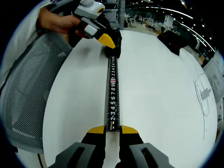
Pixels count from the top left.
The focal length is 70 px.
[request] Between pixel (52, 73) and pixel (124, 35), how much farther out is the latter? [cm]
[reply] 14.4 cm
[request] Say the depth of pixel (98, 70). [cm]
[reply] 20.2 cm
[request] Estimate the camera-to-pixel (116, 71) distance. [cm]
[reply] 18.6 cm
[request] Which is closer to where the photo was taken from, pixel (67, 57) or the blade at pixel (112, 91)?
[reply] the blade at pixel (112, 91)
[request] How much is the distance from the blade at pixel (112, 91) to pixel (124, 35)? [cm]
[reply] 38.5 cm
